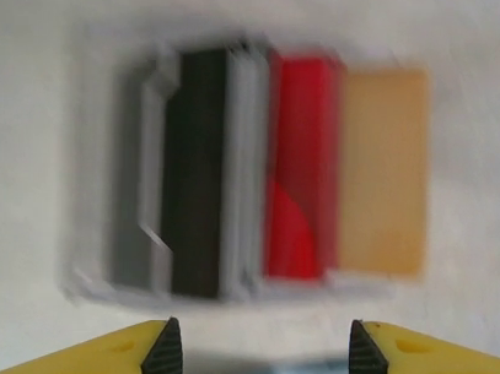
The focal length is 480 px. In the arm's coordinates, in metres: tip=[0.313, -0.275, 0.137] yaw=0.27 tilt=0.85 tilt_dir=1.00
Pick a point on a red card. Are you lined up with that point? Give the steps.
Red card: at (300, 171)
Spot straight below the gripper: (65, 275)
Gap right in the picture ≈ 0.065 m
Gap up in the picture ≈ 0.038 m
Picture right, in the arm's axes = (cos(yaw), sin(yaw)) = (cos(0.27), sin(0.27)) = (0.964, 0.267)
Picture up, in the arm's axes = (-sin(yaw), cos(yaw)) = (-0.267, 0.964)
Move = gap right × picture right + gap up × picture up = 0.065 × (0.964, 0.267) + 0.038 × (-0.267, 0.964) = (0.053, 0.054) m
Goal = tip + move = (0.313, -0.275) + (0.053, 0.054) = (0.366, -0.221) m
Length of the move = √(0.053² + 0.054²) = 0.076 m
Lined up (within 0.02 m)? 0.076 ≥ 0.02, so no
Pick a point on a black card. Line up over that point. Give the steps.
Black card: at (199, 187)
Spot straight below the gripper: (65, 275)
Gap right in the picture ≈ 0.028 m
Gap up in the picture ≈ 0.033 m
Picture right, in the arm's axes = (cos(yaw), sin(yaw)) = (cos(0.27), sin(0.27)) = (0.964, 0.267)
Picture up, in the arm's axes = (-sin(yaw), cos(yaw)) = (-0.267, 0.964)
Move = gap right × picture right + gap up × picture up = 0.028 × (0.964, 0.267) + 0.033 × (-0.267, 0.964) = (0.018, 0.039) m
Goal = tip + move = (0.313, -0.275) + (0.018, 0.039) = (0.331, -0.236) m
Length of the move = √(0.018² + 0.039²) = 0.043 m
Already lined up (within 0.02 m)? 0.043 ≥ 0.02, so no
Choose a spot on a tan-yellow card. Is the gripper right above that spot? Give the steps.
Tan-yellow card: at (383, 177)
Spot straight below the gripper: (65, 275)
Gap right in the picture ≈ 0.103 m
Gap up in the picture ≈ 0.037 m
Picture right, in the arm's axes = (cos(yaw), sin(yaw)) = (cos(0.27), sin(0.27)) = (0.964, 0.267)
Picture up, in the arm's axes = (-sin(yaw), cos(yaw)) = (-0.267, 0.964)
Move = gap right × picture right + gap up × picture up = 0.103 × (0.964, 0.267) + 0.037 × (-0.267, 0.964) = (0.089, 0.063) m
Goal = tip + move = (0.313, -0.275) + (0.089, 0.063) = (0.402, -0.212) m
Length of the move = √(0.089² + 0.063²) = 0.109 m
Lined up (within 0.02 m)? 0.109 ≥ 0.02, so no
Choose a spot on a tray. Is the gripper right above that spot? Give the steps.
Tray: at (91, 177)
Spot straight below the gripper: (65, 275)
Gap right in the picture ≈ 0.008 m
Gap up in the picture ≈ 0.038 m
Picture right, in the arm's axes = (cos(yaw), sin(yaw)) = (cos(0.27), sin(0.27)) = (0.964, 0.267)
Picture up, in the arm's axes = (-sin(yaw), cos(yaw)) = (-0.267, 0.964)
Move = gap right × picture right + gap up × picture up = 0.008 × (0.964, 0.267) + 0.038 × (-0.267, 0.964) = (-0.002, 0.039) m
Goal = tip + move = (0.313, -0.275) + (-0.002, 0.039) = (0.311, -0.236) m
Length of the move = √((-0.002)² + 0.039²) = 0.039 m
Lined up (within 0.02 m)? 0.039 ≥ 0.02, so no
